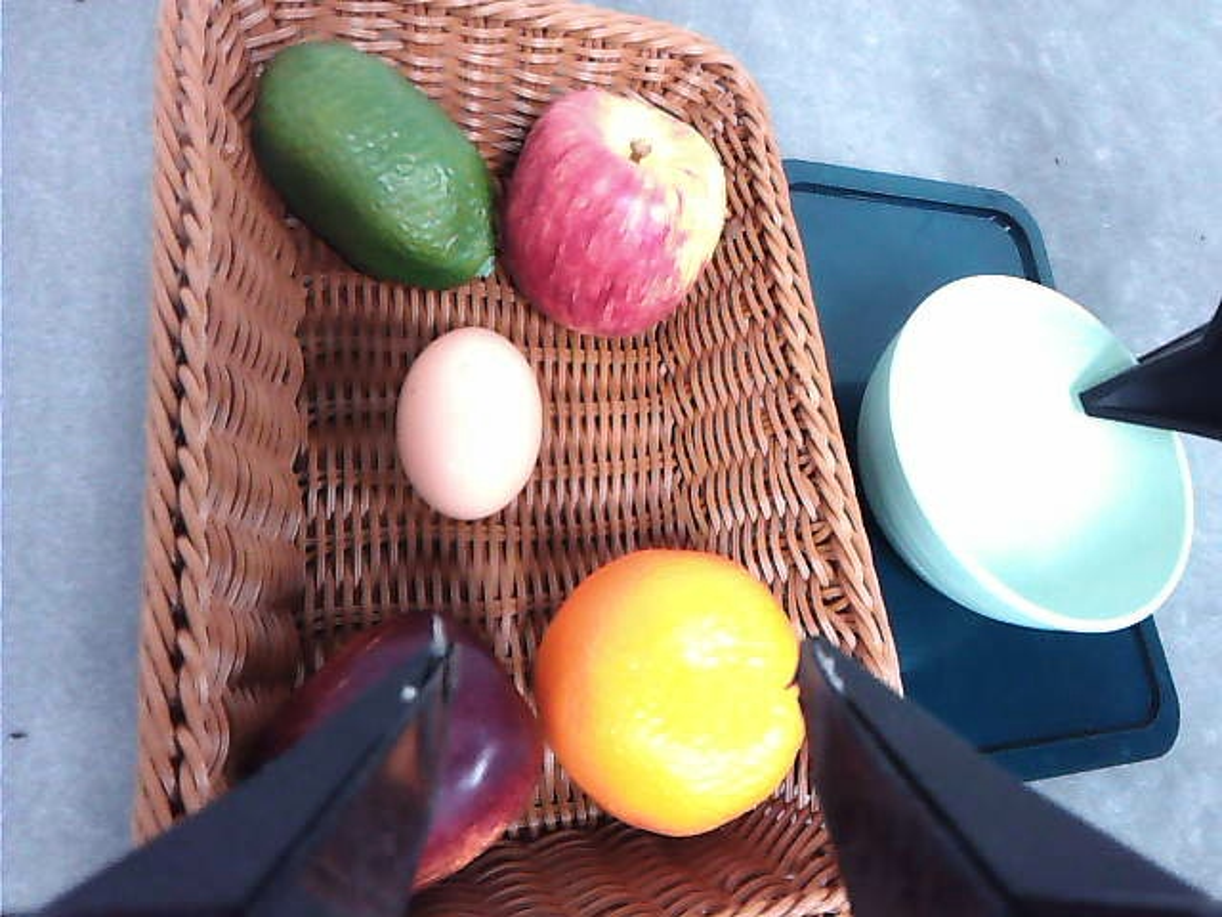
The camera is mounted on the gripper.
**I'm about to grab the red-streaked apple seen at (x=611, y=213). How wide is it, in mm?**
67 mm

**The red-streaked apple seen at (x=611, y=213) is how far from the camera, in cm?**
25.8 cm

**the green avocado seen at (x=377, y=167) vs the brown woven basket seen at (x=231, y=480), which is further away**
the green avocado

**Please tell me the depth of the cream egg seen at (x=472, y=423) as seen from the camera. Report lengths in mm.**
250 mm

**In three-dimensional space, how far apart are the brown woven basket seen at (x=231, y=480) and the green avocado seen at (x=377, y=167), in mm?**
100 mm

